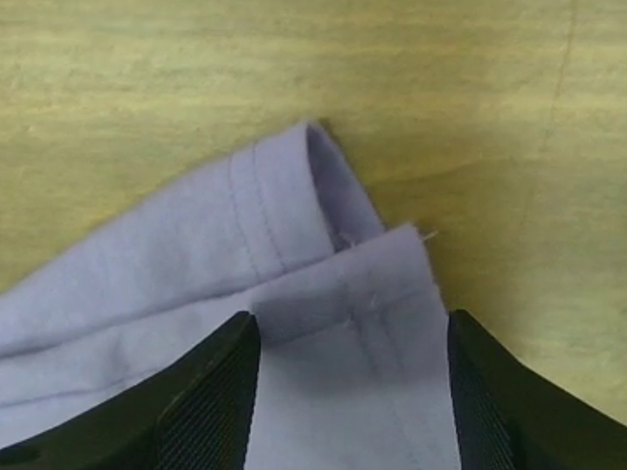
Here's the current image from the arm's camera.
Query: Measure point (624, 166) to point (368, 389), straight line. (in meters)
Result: I'd say 0.081 m.
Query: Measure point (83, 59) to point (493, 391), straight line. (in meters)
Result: I'd say 0.125 m.
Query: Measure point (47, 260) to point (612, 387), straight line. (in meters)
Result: I'd say 0.148 m.
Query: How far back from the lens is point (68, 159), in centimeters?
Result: 17.4 cm from the camera.
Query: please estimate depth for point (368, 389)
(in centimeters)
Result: Somewhere near 16.7 cm.
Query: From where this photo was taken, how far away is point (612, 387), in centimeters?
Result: Point (612, 387) sits about 16.5 cm away.
